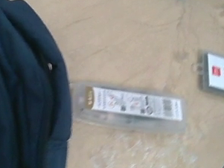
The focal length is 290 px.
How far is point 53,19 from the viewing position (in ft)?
1.09

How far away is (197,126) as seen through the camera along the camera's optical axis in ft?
1.17

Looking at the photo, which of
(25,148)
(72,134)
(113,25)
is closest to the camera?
(25,148)

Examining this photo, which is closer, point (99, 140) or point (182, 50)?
point (99, 140)

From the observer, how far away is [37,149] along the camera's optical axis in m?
0.21

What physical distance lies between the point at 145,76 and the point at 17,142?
0.18 meters

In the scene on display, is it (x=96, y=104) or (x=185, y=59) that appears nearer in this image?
(x=96, y=104)

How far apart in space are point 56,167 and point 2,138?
47 millimetres

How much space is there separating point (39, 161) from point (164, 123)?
155 mm

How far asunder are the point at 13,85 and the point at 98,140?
115mm

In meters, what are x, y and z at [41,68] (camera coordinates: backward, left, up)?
(-0.232, 0.058, 0.012)

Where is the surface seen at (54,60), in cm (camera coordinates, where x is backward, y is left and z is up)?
(-24.0, 4.9, 2.0)

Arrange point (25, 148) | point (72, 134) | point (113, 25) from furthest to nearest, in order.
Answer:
point (113, 25), point (72, 134), point (25, 148)

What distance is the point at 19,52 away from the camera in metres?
0.23

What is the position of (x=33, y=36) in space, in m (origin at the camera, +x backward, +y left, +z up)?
(-0.239, 0.067, 0.040)

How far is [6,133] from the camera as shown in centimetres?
21.5

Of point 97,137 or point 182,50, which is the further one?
point 182,50

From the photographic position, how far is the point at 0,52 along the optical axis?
8.95 inches

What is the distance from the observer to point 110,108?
298 mm

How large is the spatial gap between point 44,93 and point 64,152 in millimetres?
53

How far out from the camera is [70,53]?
1.062 ft

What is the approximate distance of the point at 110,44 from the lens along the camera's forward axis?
35.0 cm

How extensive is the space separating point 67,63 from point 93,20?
0.228 ft
